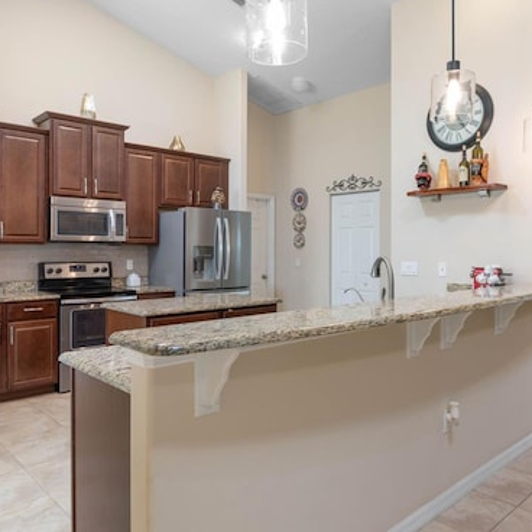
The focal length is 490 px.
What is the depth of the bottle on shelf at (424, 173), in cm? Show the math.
Edge pixels: (423, 154), (429, 188)
True size ≈ 26.5 cm
Size in the image = √((429 − 423)² + (188 − 154)²) = 35 px
Distance = focal length × true size ÷ size in the image = 490 × 26.5 ÷ 35 = 371.0 cm
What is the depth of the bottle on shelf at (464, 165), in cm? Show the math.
Edge pixels: (463, 148), (464, 186)
True size ≈ 27.4 cm
Size in the image = √((464 − 463)² + (186 − 148)²) = 38 px
Distance = focal length × true size ÷ size in the image = 490 × 27.4 ÷ 38 = 353.3 cm
